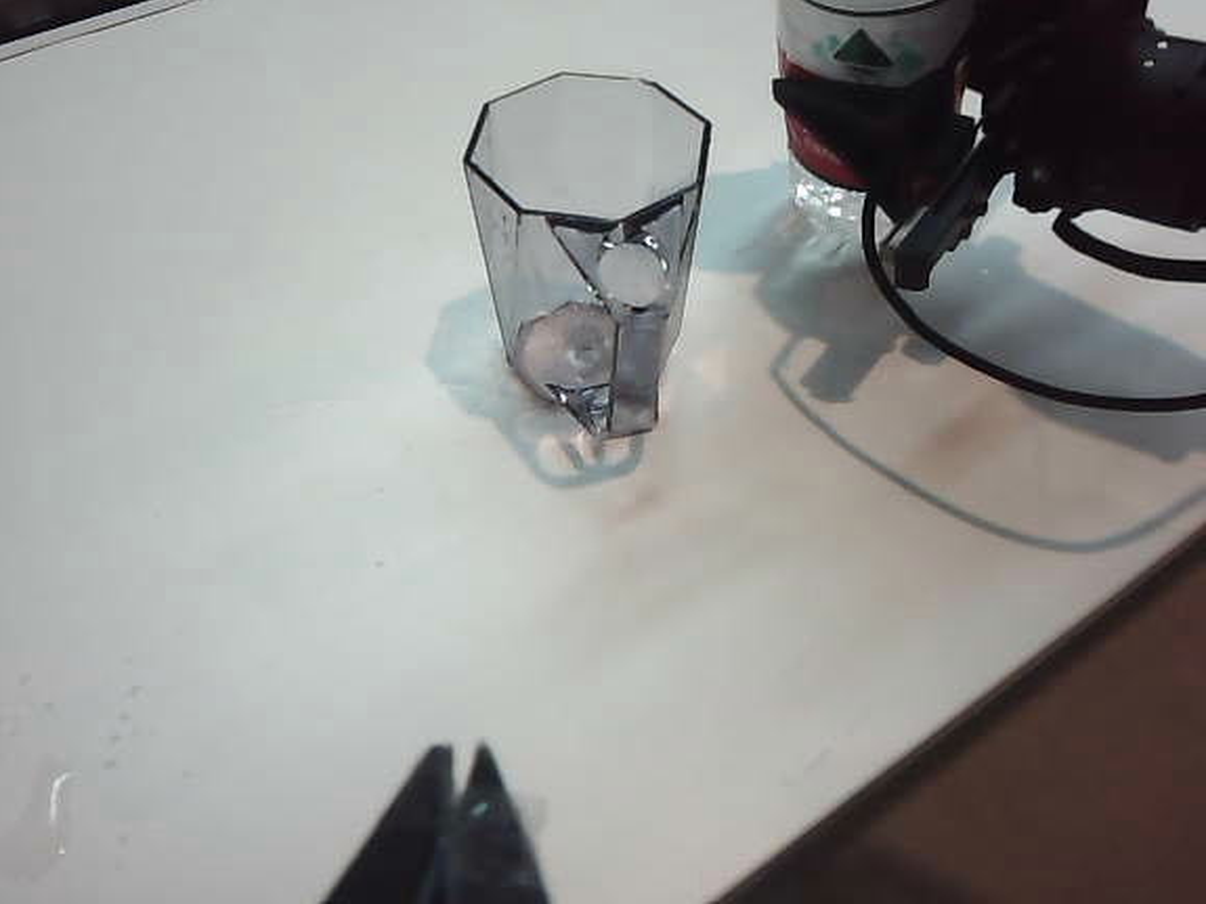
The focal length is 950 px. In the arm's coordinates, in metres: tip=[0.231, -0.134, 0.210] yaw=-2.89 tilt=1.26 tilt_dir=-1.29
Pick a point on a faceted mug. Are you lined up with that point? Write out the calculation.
Faceted mug: pixel (586, 254)
Spot straight below the gripper: below the picture
Error right in the picture ~ 0.011 m
Error up in the picture ~ 0.189 m
Picture right, in the arm's axes = (cos(yaw), sin(yaw)) = (cos(-2.89), sin(-2.89)) = (-0.969, -0.249)
Picture up, in the arm's axes = (-sin(yaw), cos(yaw)) = (0.249, -0.969)
Move = error right * picture right + error up * picture up = 0.011 * (-0.969, -0.249) + 0.189 * (0.249, -0.969) = (0.036, -0.186) m
Goal = tip + move = (0.231, -0.134) + (0.036, -0.186) = (0.267, -0.320) m
Distance to move = sqrt(0.036**2 + (-0.186)**2) = 0.189 m
Lined up (within 0.02 m)? 0.189 >= 0.02, so no
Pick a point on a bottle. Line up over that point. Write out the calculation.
Bottle: pixel (869, 24)
Spot straight below the gripper: below the picture
Error right in the picture ~ 0.107 m
Error up in the picture ~ 0.276 m
Picture right, in the arm's axes = (cos(yaw), sin(yaw)) = (cos(-2.89), sin(-2.89)) = (-0.969, -0.249)
Picture up, in the arm's axes = (-sin(yaw), cos(yaw)) = (0.249, -0.969)
Move = error right * picture right + error up * picture up = 0.107 * (-0.969, -0.249) + 0.276 * (0.249, -0.969) = (-0.035, -0.294) m
Goal = tip + move = (0.231, -0.134) + (-0.035, -0.294) = (0.196, -0.428) m
Distance to move = sqrt((-0.035)**2 + (-0.294)**2) = 0.296 m
Lined up already (within 0.02 m)? 0.296 >= 0.02, so no
